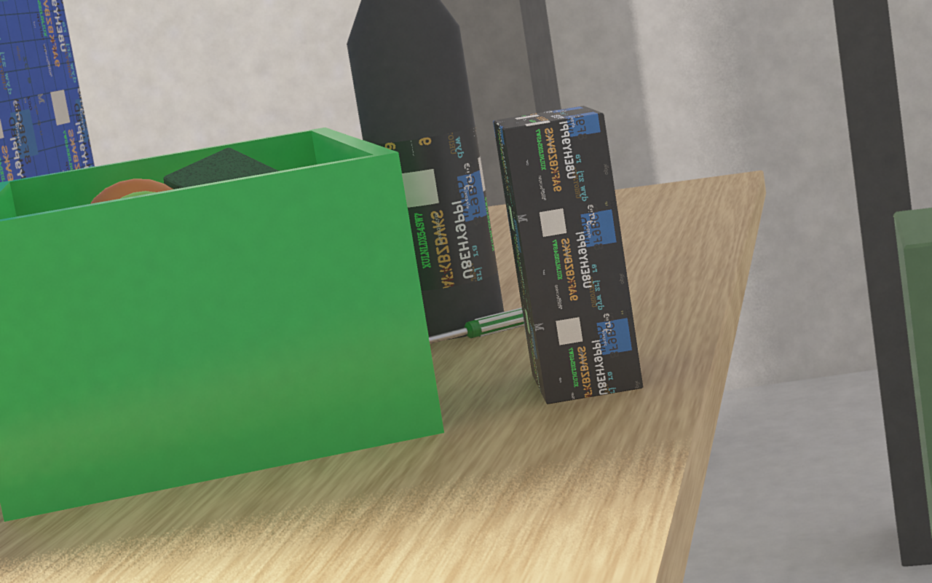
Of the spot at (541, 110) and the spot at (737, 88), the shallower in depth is the spot at (541, 110).
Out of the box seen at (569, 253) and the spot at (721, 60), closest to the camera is the box seen at (569, 253).
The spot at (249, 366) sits 101 cm from the camera.
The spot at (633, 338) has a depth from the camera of 106 cm.
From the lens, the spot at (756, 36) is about 453 cm away.
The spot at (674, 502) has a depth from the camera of 83 cm.
